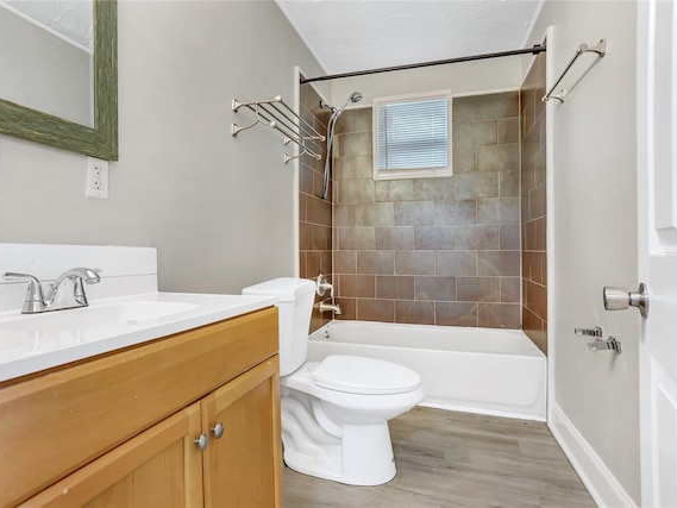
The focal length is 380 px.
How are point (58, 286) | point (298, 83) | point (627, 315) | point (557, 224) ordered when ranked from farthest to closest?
point (298, 83) → point (557, 224) → point (627, 315) → point (58, 286)

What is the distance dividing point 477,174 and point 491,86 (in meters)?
0.69

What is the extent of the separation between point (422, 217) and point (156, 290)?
230 centimetres

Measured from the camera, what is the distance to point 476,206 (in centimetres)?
300

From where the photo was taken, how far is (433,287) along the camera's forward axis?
10.2 ft

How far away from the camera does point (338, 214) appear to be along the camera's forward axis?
10.9 ft

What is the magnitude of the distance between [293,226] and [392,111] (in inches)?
56.4

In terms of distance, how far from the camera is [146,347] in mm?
669

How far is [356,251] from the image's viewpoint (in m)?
3.27

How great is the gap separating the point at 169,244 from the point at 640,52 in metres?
1.40

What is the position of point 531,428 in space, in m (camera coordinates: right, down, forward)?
(1.06, 0.97, 2.14)

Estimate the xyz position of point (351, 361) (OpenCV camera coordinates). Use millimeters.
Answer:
(62, 519, 1849)

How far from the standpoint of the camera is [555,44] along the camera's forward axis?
207cm

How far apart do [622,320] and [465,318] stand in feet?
5.53

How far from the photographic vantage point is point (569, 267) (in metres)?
1.90

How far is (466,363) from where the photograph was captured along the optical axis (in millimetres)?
2345

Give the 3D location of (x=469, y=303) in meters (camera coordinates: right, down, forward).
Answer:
(1.03, 0.39, 3.03)

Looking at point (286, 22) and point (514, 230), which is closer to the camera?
point (286, 22)

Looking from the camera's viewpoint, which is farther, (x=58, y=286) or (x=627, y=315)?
(x=627, y=315)

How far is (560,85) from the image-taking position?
1.98 meters

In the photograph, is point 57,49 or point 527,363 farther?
point 527,363

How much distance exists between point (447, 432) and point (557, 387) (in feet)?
2.10

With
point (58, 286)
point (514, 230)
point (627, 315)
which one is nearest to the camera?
point (58, 286)
